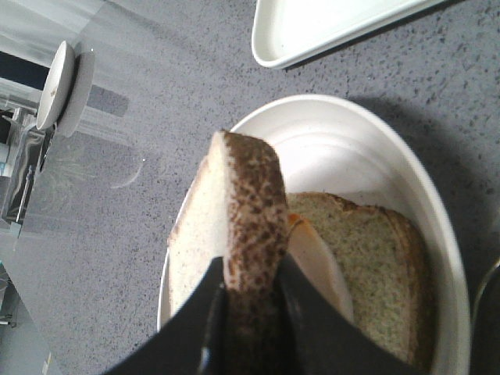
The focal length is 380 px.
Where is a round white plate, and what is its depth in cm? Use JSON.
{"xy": [51, 115], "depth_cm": 87.7}
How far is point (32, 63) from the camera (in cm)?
108.5
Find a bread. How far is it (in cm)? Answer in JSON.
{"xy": [376, 244], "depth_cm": 14.1}
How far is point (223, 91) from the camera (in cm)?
30.6
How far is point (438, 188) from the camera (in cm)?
15.0
